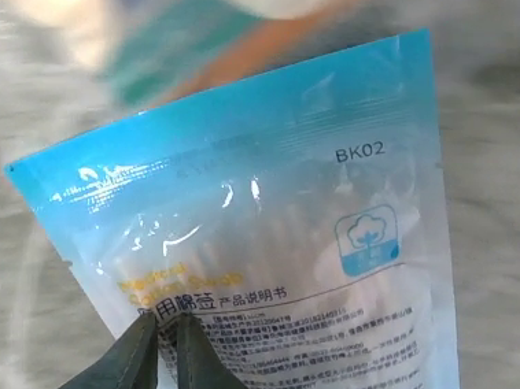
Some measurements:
Forward gap along the gripper's pointing direction between gripper tips and the blue pouch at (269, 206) in m?
0.008 meters
Is the robot's tool lined up with the blue pouch, allowing 0.03 meters of error? (Y/N)
N
